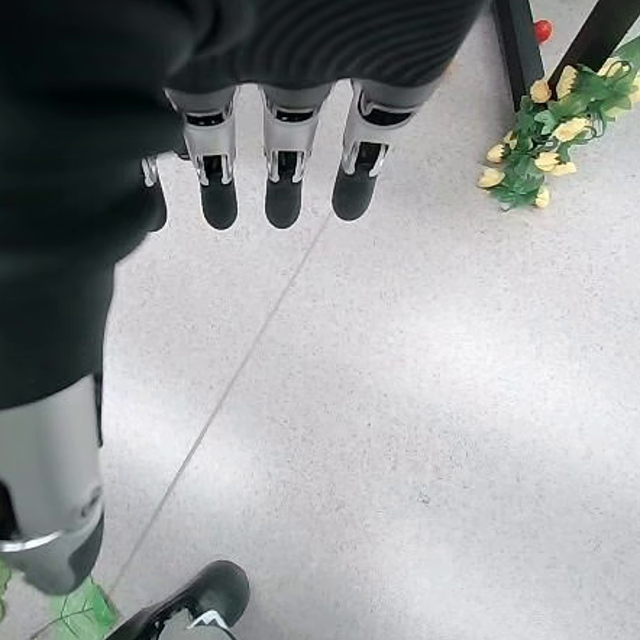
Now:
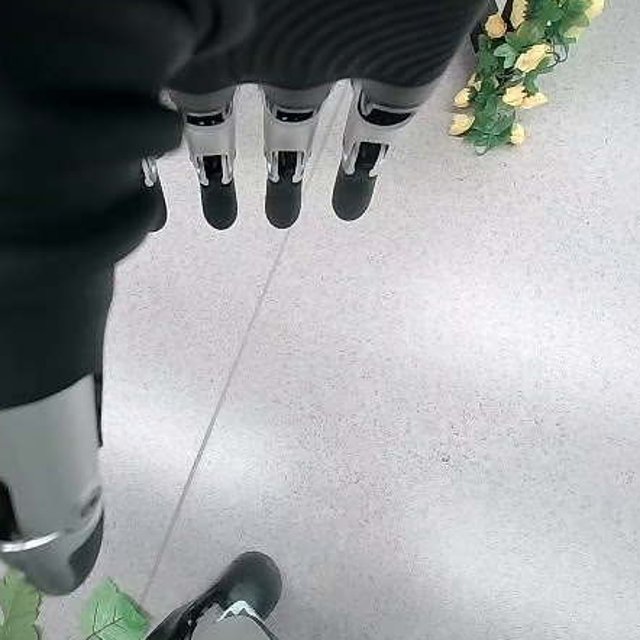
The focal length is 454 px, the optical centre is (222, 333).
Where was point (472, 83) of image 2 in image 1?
[507, 140]
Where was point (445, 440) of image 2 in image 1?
[428, 483]
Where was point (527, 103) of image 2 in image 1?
[557, 170]
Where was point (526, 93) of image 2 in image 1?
[558, 160]
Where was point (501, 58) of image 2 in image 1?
[541, 123]
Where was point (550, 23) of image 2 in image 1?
[594, 100]
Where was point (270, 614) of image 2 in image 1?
[235, 624]
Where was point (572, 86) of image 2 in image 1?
[602, 159]
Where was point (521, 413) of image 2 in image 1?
[504, 467]
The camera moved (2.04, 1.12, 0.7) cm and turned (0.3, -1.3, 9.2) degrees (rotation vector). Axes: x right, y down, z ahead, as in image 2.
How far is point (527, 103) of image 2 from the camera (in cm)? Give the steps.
Match in image 1: (557, 170)
Lens distortion: small
With the camera's turn undone = (557, 170) rotated by (-0.3, 1.3, -9.2) degrees = (542, 117)
Shift in x = 542 - 527 = 15 px
Pixels from centre = 542 - 222 = 320 px
Depth = (focal length · move right - pixels from centre · move ahead) / shift = (454 · 2.04 - 320 · 0.7) / 15 = (926.16 - 224) / 15 = 702.16 / 15 = 46.8 cm
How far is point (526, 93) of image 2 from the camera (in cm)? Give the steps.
Match in image 1: (558, 160)
Lens distortion: small
With the camera's turn undone = (558, 160) rotated by (-0.3, 1.3, -9.2) degrees = (541, 107)
Shift in x = 541 - 526 = 15 px
Pixels from centre = 541 - 222 = 319 px
Depth = (focal length · move right - pixels from centre · move ahead) / shift = (454 · 2.04 - 319 · 0.7) / 15 = (926.16 - 223.3) / 15 = 702.86 / 15 = 46.9 cm
